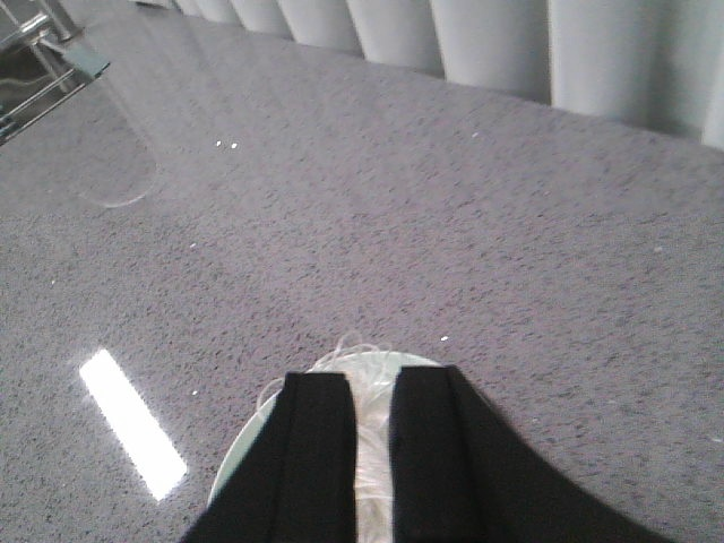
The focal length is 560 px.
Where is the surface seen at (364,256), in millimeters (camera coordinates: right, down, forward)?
(5, -2, 455)

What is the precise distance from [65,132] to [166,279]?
438mm

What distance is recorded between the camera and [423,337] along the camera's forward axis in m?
0.385

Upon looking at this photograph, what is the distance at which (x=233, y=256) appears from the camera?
0.511m

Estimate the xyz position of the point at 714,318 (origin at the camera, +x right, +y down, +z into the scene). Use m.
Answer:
(0.209, 0.035, 0.330)

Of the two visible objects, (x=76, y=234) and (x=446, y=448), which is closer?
(x=446, y=448)

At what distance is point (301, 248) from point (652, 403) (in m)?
0.290

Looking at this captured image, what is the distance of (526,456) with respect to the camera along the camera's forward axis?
87mm

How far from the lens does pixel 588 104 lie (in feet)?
1.571

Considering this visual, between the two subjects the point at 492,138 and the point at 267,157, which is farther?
the point at 267,157

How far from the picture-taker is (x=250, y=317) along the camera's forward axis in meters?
0.453

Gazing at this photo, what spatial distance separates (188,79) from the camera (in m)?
0.797

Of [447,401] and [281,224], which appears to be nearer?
[447,401]

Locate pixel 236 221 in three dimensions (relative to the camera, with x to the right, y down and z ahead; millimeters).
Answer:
(-118, -36, 544)

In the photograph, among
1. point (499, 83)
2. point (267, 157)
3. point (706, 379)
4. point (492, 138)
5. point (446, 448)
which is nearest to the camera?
point (446, 448)

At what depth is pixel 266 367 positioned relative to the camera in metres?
0.414

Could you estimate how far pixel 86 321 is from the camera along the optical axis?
519mm

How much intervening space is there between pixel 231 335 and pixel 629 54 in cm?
38.6

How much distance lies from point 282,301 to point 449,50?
30.4 centimetres

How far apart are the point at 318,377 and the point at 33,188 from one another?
2.481ft

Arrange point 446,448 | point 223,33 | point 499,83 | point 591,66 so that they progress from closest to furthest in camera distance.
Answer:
point 446,448 < point 591,66 < point 499,83 < point 223,33

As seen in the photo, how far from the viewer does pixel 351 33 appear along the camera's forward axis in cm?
70.7

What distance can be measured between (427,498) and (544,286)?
31.9 cm
